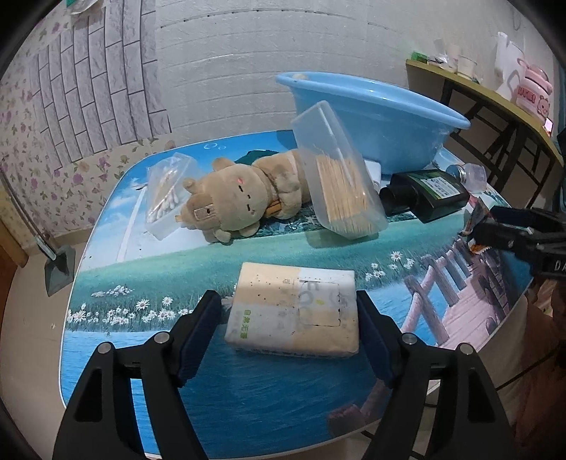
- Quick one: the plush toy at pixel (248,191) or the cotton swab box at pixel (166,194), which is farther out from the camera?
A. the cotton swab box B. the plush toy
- A. the cotton swab box
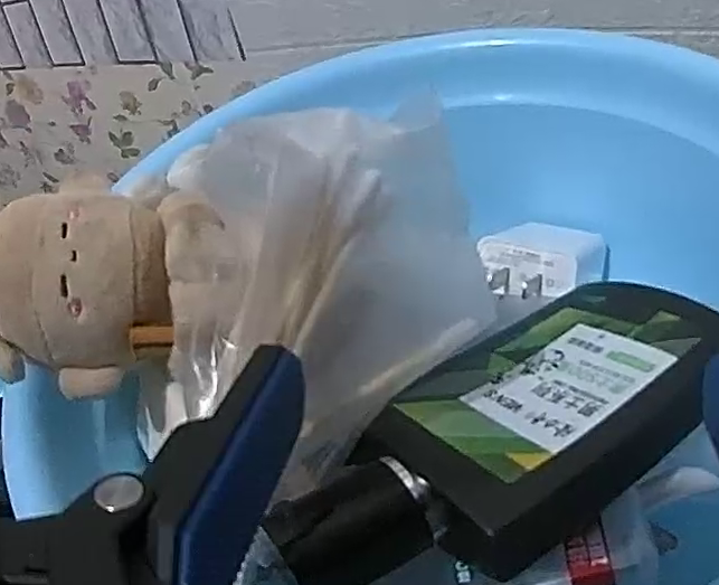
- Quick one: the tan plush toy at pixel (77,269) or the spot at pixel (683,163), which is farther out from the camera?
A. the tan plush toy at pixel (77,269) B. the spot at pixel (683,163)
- B. the spot at pixel (683,163)
